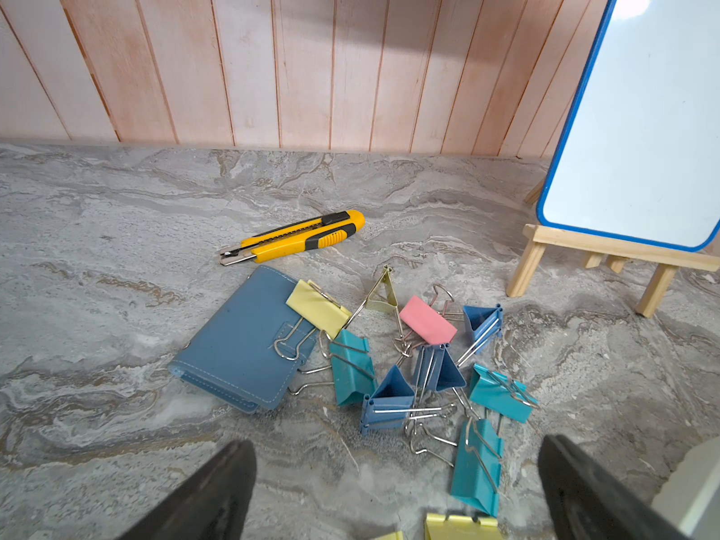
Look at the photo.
The TCP must translate sideways to align with the blue wallet at column 239, row 345, by 12 centimeters to the left.
Ignoring sideways offset, the blue wallet at column 239, row 345 is ahead of the fingertips along the approach axis by 12 centimeters.
For the fingertips to be even with the binder clips at column 389, row 397, the arm must advance 8 centimeters.
